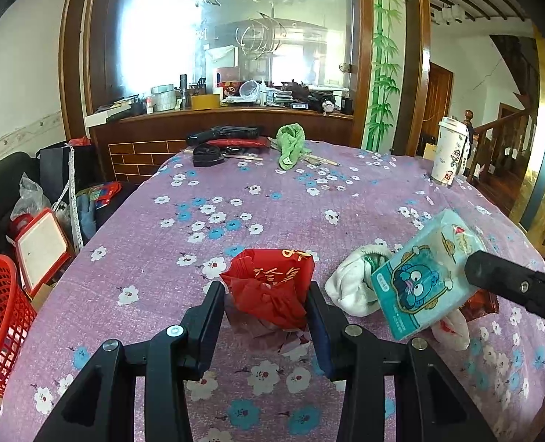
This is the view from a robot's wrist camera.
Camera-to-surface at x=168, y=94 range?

75.6 cm

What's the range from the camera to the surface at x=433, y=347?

14.4 cm

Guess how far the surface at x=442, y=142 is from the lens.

45.0 cm

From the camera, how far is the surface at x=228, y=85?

76.8 cm

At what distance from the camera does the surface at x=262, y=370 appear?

13.8 cm

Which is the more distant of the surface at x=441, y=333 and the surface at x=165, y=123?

the surface at x=165, y=123

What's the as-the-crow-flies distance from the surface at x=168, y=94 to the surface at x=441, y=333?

105.1 cm

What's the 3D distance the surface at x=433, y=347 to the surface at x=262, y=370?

15.8 cm

